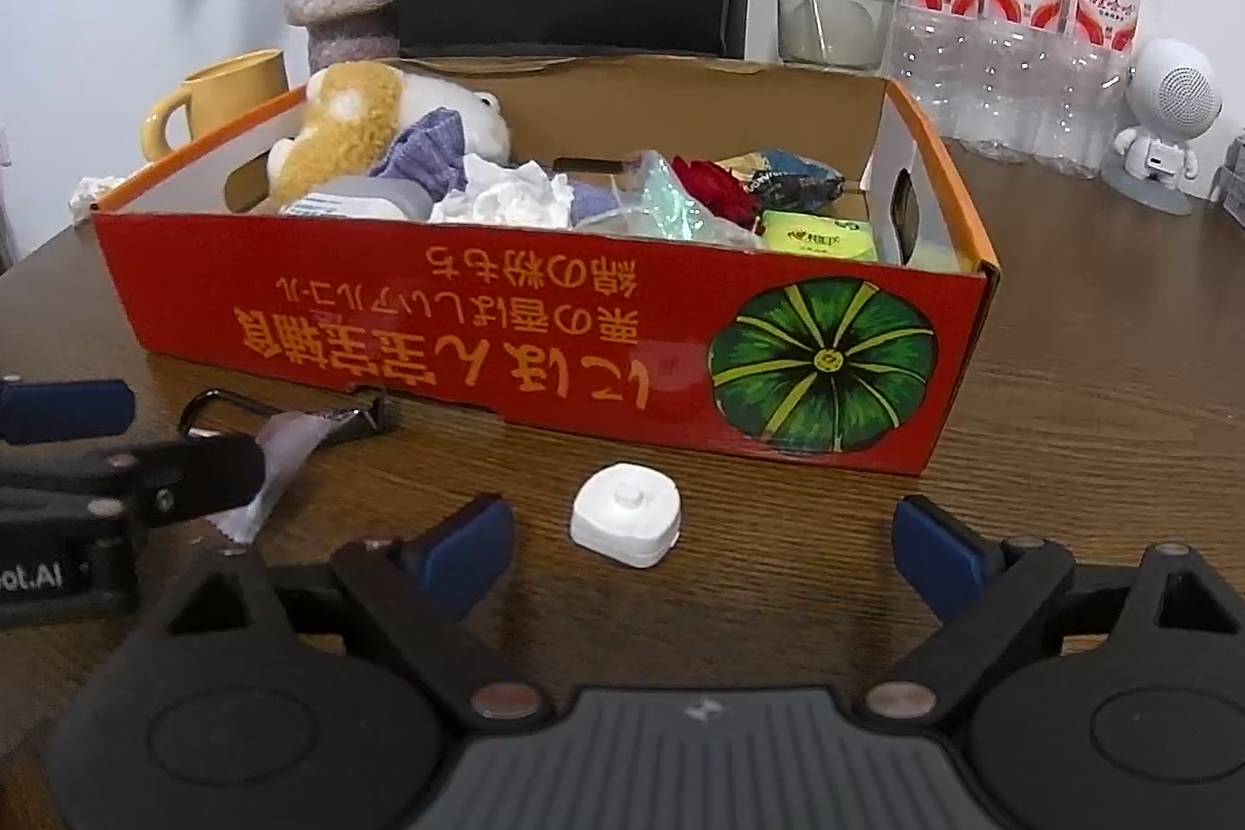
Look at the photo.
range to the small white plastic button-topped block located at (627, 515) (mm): 168
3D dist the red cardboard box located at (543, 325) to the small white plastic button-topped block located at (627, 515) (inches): 2.2
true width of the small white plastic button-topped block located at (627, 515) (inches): 1.2
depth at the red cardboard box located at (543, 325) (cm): 17.9
